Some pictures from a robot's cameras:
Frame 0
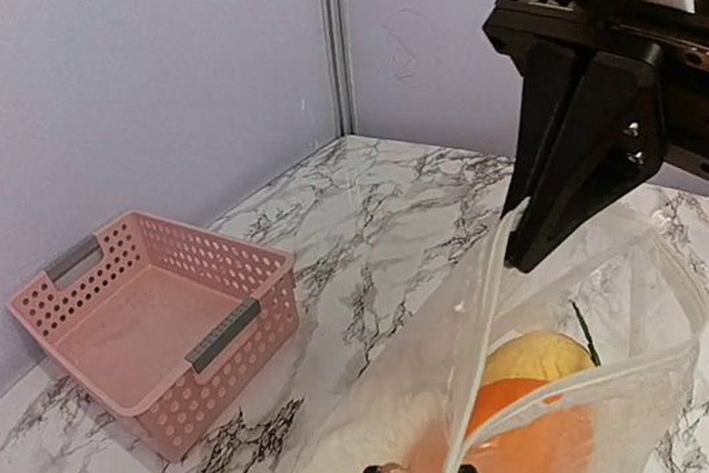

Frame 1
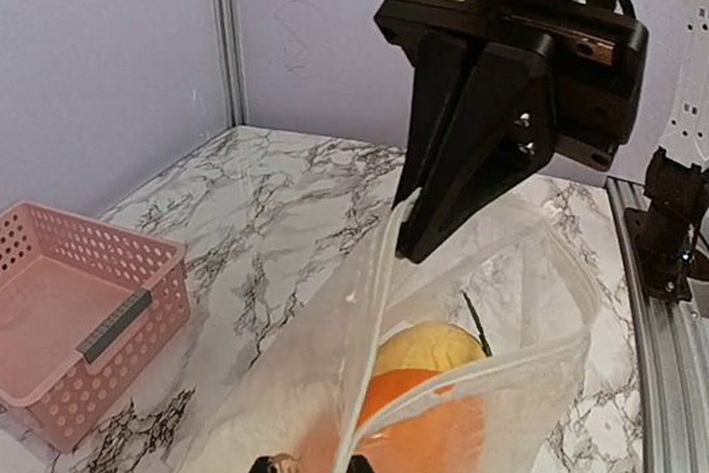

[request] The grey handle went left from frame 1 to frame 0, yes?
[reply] No
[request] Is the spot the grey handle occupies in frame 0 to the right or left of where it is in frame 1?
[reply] Right
